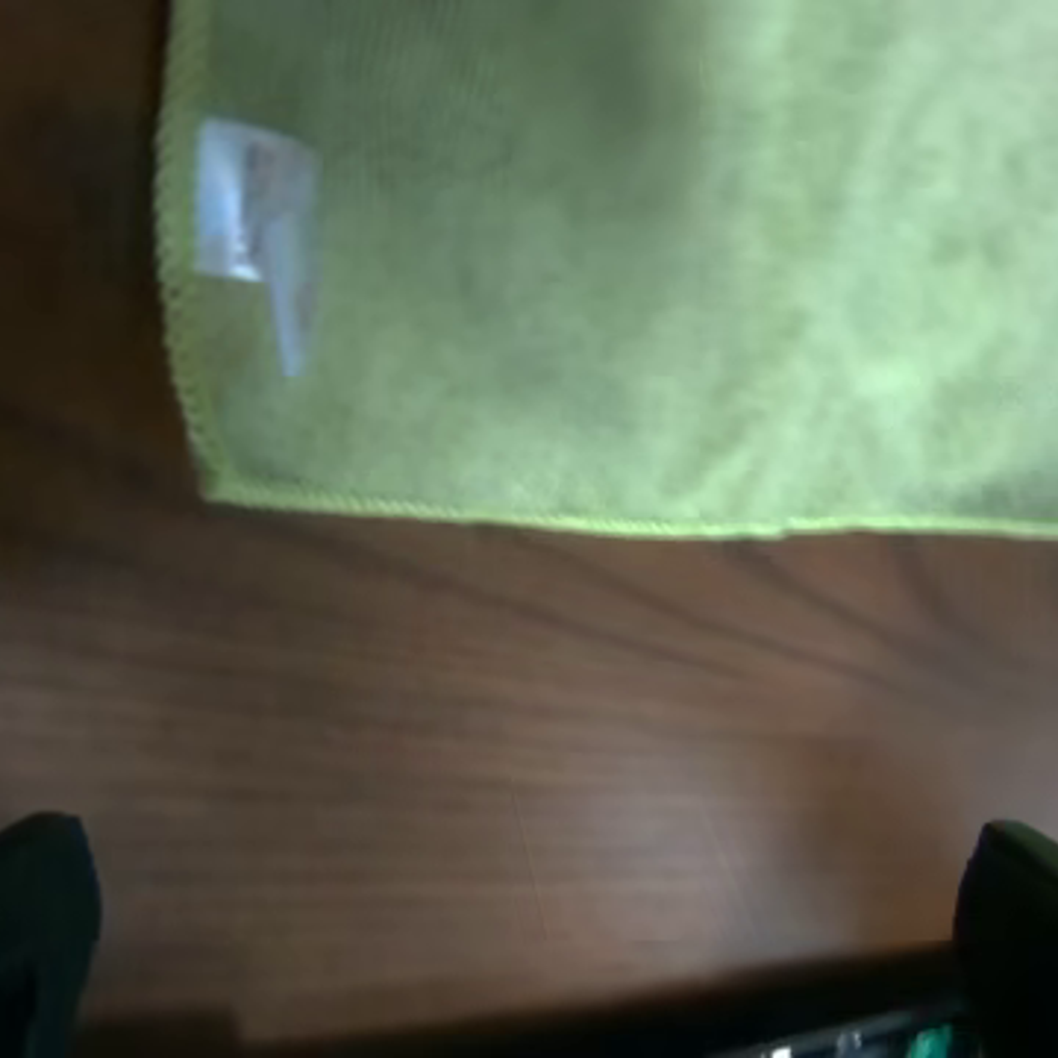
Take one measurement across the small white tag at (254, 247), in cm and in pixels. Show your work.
Real size: about 1.7 cm
Endpoints: (196, 245), (311, 250)
Size in pixels = sqrt((311 - 196)^2 + (250 - 245)^2) = 115 px
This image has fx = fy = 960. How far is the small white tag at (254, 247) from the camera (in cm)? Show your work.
Depth = focal length * real size / size in pixels = 960 * 1.7 / 115 = 14.2 cm
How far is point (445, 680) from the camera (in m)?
0.195
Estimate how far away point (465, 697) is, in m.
0.200
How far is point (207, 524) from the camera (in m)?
0.156
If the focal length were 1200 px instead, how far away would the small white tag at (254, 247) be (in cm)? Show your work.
Depth = focal length * real size / size in pixels = 1200 * 1.7 / 115 = 17.7 cm
